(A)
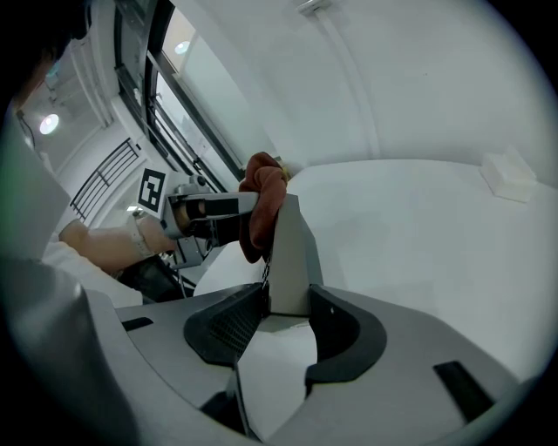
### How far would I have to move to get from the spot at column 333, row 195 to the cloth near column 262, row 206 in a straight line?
22.4 centimetres

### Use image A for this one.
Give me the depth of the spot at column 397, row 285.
12.8 centimetres

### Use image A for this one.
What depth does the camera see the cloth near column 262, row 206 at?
15.0 centimetres

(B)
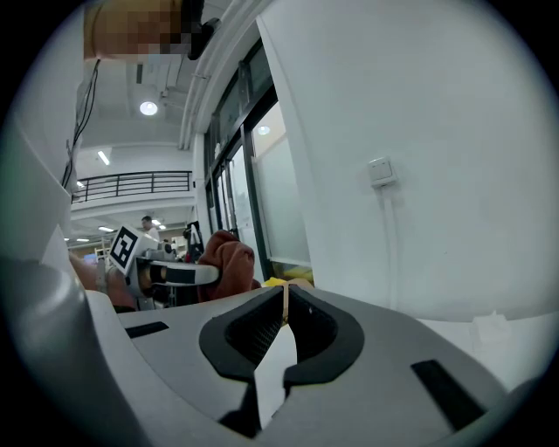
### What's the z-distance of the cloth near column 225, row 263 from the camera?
17.6 centimetres

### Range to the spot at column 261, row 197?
152.8 centimetres

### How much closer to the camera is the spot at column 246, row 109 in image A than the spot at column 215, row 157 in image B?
169.6 centimetres

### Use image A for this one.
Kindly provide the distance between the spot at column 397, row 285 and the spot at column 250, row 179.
23.8 centimetres

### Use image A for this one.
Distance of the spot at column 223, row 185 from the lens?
182.6 centimetres

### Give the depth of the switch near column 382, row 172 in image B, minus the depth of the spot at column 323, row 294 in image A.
27.8 centimetres

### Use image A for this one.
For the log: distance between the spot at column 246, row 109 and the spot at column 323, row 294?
114.0 centimetres

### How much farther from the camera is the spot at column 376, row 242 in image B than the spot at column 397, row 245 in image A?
25.3 centimetres

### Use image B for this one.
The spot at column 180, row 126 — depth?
293.8 centimetres

